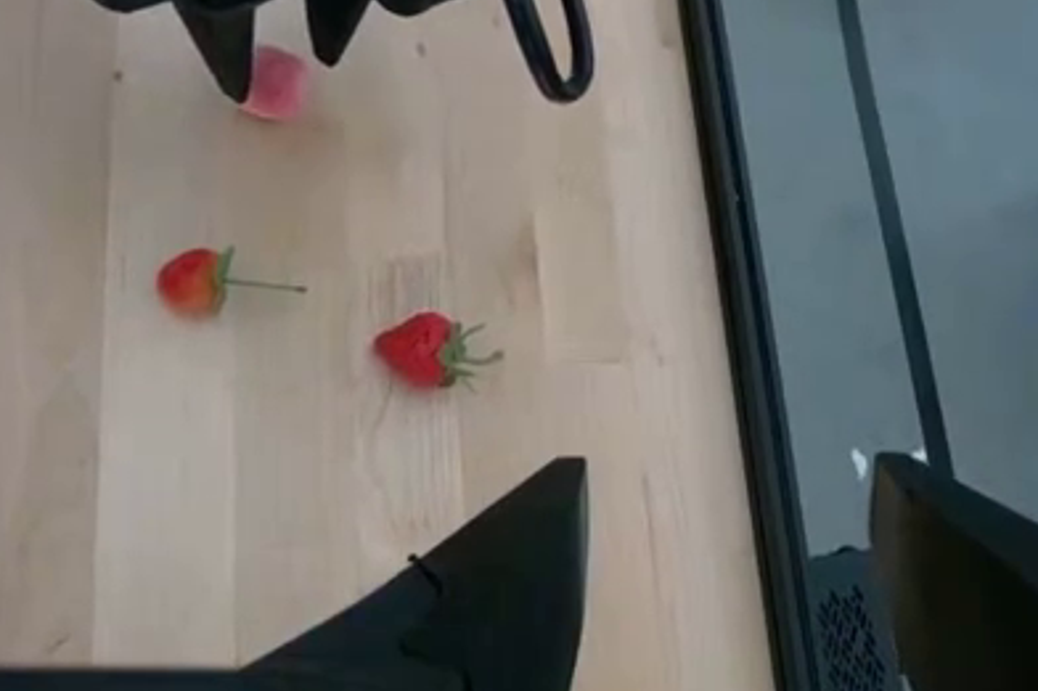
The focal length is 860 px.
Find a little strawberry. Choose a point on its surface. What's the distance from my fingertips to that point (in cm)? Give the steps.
Where the fingertips would meet: pixel (724, 490), depth ≈ 10.9 cm
Little strawberry: pixel (419, 348), depth ≈ 36.8 cm
Ahead = object depth - fingertip depth = 36.8 - 10.9 = 25.9 cm
Right of the fingertips ≈ -10.6 cm
Down from the fingertips ≈ -1.7 cm
Total distance = sqrt(ahead^2 + right^2 + down^2) = sqrt(25.9^2 + (-10.6)^2 + (-1.7)^2) = 28.0 cm
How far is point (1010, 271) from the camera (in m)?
2.162
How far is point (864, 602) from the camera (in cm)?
85.3
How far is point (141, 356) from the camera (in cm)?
33.7
